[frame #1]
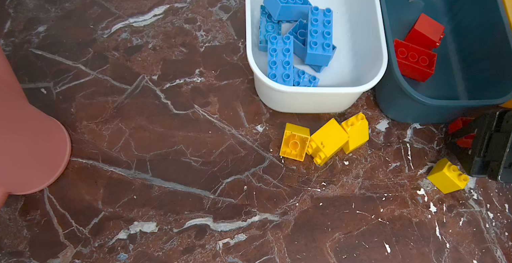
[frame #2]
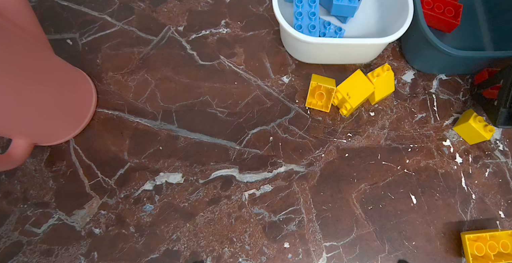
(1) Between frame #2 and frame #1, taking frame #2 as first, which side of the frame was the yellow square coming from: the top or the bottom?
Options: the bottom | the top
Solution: the top
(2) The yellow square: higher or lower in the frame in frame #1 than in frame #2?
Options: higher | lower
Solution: lower
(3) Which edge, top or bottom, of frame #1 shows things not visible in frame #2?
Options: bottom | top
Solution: top
